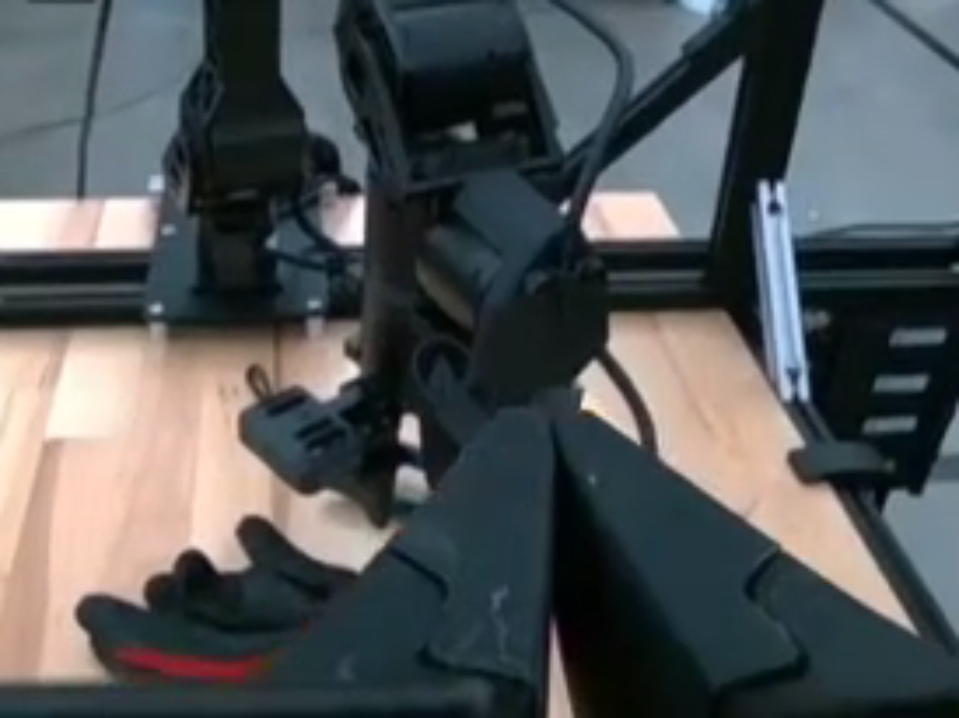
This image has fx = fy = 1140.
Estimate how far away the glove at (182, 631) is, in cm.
51.4
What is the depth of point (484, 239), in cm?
45.4
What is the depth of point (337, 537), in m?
0.633
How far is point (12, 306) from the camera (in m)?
0.781
